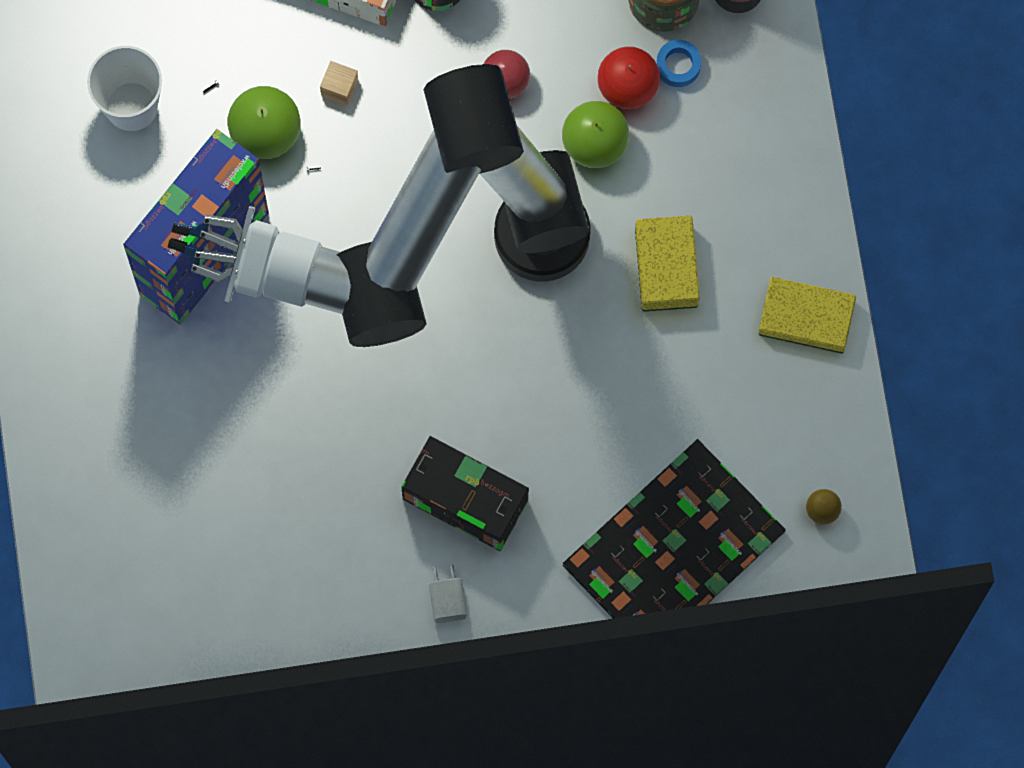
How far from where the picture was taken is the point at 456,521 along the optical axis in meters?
4.718

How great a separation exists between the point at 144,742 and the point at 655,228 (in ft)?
2.852

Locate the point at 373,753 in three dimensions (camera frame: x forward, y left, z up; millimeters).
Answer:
(4696, 153, -409)

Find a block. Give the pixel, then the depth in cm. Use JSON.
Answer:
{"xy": [339, 82], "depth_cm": 484.4}

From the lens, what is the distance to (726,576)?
15.516ft

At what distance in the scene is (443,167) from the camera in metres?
4.336

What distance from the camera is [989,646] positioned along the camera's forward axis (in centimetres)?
568.6

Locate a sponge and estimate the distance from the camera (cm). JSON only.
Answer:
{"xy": [667, 263], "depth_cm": 478.9}

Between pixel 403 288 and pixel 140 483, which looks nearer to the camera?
pixel 403 288

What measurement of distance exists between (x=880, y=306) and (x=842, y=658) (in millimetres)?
1316

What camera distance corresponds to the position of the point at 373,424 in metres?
4.784

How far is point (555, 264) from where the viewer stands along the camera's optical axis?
15.724ft

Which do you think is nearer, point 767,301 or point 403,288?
point 403,288

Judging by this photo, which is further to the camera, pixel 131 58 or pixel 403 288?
pixel 131 58

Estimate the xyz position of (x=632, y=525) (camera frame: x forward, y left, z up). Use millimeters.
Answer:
(4743, -135, -158)

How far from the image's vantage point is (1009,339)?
5787 millimetres

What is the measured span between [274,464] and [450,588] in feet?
0.813

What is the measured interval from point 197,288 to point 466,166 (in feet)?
1.794

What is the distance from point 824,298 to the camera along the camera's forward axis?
188.69 inches
